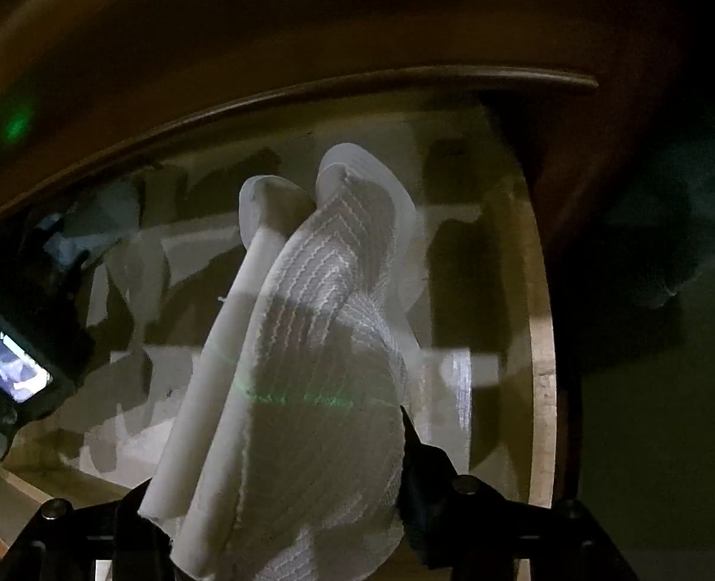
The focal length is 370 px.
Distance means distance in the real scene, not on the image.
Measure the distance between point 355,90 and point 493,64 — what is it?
0.130 feet

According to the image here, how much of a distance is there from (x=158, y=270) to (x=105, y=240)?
63 millimetres

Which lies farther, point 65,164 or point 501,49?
point 65,164

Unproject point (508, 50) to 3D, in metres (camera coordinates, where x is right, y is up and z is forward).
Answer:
(0.041, 0.062, 0.075)

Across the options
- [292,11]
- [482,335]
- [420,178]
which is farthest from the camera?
[420,178]

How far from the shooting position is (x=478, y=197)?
21.7 centimetres

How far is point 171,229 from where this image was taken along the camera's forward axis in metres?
0.254

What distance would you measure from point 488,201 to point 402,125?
0.087 meters

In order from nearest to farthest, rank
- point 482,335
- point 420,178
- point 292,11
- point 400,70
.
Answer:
point 292,11 → point 400,70 → point 482,335 → point 420,178

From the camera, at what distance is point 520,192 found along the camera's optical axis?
15.3cm

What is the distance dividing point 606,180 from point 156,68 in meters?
0.159

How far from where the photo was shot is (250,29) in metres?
0.069

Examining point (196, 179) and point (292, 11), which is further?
point (196, 179)

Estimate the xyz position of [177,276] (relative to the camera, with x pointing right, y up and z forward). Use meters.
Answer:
(-0.127, 0.012, 0.240)

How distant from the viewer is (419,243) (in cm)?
21.6

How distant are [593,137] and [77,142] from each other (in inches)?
7.09

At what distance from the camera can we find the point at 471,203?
0.217 m

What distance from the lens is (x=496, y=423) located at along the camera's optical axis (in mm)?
178

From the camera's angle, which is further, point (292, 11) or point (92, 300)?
point (92, 300)

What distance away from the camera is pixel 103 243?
9.82 inches

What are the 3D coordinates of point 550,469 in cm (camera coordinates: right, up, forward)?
(7.7, -6.6, 11.7)

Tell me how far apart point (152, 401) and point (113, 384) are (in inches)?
1.68

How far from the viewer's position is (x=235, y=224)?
24.3cm
